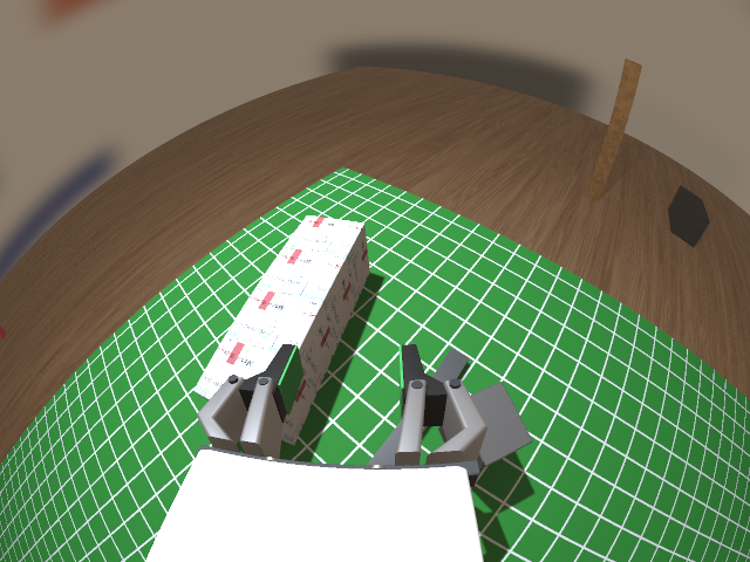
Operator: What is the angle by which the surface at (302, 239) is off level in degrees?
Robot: Approx. 0°
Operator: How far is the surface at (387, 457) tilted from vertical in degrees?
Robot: Approx. 90°
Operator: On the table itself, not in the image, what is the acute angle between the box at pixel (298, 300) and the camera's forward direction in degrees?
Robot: Approx. 22°
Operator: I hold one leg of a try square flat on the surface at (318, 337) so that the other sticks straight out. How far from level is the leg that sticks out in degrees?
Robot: Approx. 0°
